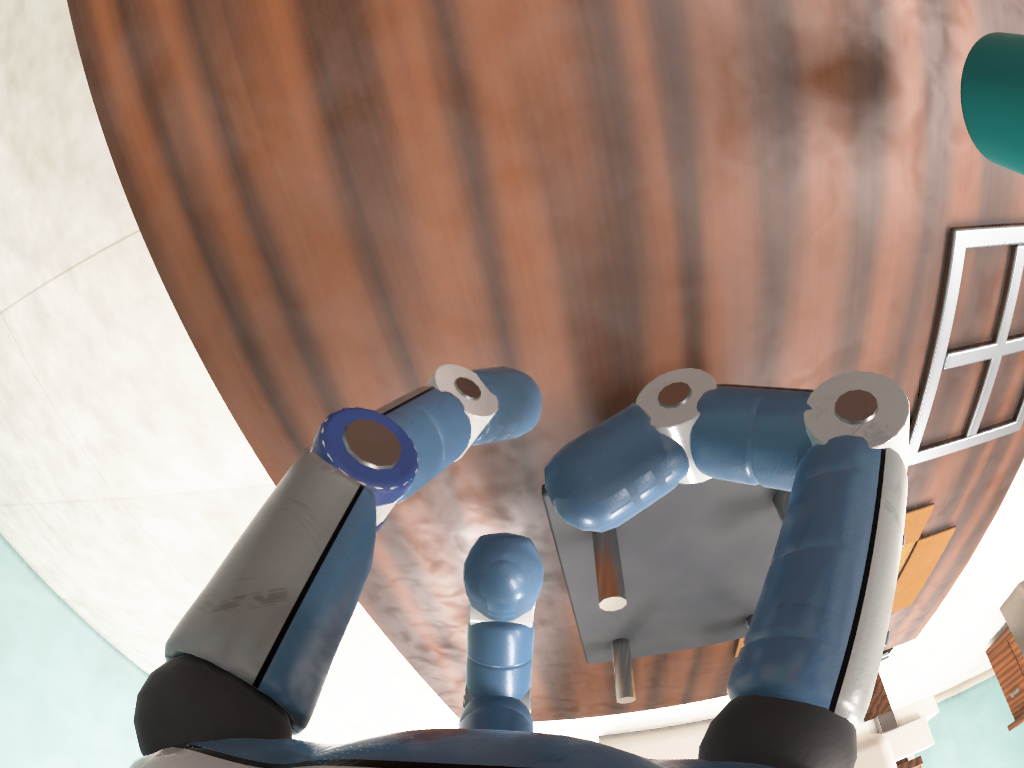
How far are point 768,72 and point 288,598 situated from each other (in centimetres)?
24.6

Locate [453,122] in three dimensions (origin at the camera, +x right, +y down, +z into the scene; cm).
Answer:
(-2.5, -11.1, 20.0)

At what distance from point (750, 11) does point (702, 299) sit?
0.461ft

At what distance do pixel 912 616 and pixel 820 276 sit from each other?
50.8 cm

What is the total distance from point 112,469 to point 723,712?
6.499 feet

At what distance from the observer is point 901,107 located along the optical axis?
176 mm

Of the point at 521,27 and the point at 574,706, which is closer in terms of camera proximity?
the point at 521,27

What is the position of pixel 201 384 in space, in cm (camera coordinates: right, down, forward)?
(-81.6, 0.1, 119.3)

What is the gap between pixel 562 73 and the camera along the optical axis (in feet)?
0.612

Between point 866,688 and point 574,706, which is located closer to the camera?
point 866,688

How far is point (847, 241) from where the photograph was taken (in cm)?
21.9

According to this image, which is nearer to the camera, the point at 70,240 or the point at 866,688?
the point at 866,688

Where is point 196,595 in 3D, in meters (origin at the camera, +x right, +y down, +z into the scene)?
(-1.367, 0.916, 1.825)

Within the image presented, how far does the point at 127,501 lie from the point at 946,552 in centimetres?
218.1

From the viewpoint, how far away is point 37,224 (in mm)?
921

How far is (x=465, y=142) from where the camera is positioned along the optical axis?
0.671ft

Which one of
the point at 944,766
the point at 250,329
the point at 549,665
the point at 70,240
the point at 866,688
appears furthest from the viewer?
the point at 944,766

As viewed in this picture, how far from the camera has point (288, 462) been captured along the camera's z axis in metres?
0.312

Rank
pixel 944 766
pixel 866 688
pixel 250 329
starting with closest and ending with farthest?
pixel 866 688 → pixel 250 329 → pixel 944 766

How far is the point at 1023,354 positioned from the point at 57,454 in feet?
7.842

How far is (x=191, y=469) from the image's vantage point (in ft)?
4.511

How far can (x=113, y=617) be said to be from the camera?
7.028 ft

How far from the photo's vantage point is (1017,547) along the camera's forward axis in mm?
1639
